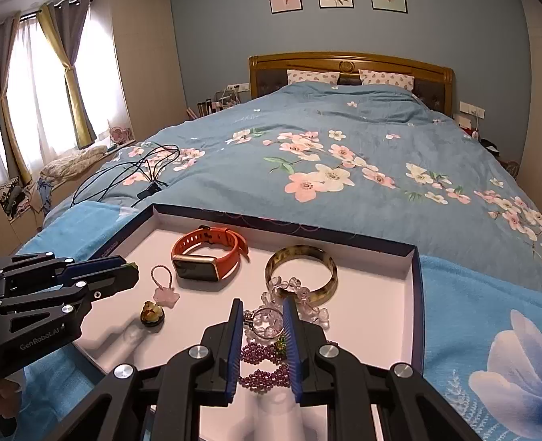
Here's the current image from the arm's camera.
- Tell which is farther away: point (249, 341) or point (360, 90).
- point (360, 90)
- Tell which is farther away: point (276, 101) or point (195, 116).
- point (195, 116)
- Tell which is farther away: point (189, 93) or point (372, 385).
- point (189, 93)
